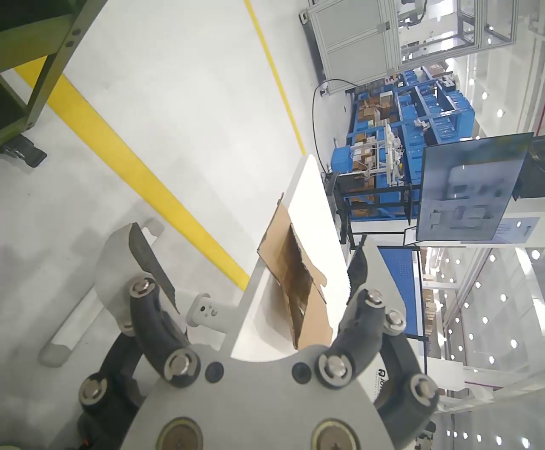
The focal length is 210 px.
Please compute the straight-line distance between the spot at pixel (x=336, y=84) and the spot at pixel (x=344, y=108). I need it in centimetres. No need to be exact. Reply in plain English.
The segment joining the spot at pixel (x=336, y=84) and the spot at pixel (x=344, y=108) has a length of 160 cm.

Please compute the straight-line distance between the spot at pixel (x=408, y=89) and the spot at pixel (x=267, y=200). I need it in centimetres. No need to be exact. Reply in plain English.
The segment joining the spot at pixel (x=408, y=89) and the spot at pixel (x=267, y=200) has a length of 556 cm.

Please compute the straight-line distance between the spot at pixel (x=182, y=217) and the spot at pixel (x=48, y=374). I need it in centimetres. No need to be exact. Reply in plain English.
The segment joining the spot at pixel (x=182, y=217) and the spot at pixel (x=48, y=374) has a length of 61 cm.

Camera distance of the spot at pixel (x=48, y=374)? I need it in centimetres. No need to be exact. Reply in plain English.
The spot at pixel (x=48, y=374) lies at roughly 46 cm from the camera.

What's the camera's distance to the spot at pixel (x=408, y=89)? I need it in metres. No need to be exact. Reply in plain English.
Along the camera's viewing axis, the spot at pixel (x=408, y=89) is 4.54 m out.

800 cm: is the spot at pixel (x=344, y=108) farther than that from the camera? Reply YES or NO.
NO

